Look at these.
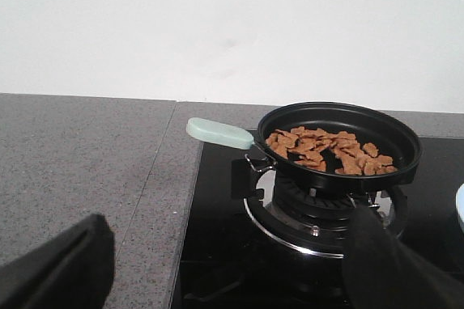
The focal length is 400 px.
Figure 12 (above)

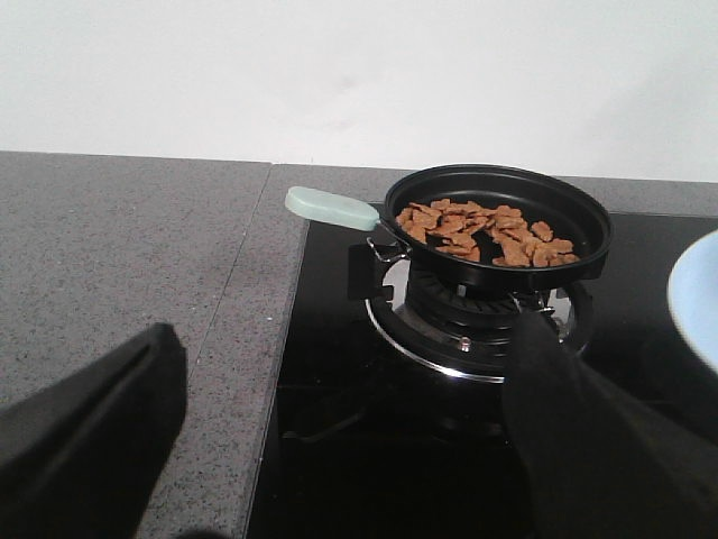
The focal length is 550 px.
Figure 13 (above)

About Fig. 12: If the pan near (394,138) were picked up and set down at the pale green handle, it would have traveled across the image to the left.
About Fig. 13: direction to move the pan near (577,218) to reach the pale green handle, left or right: left
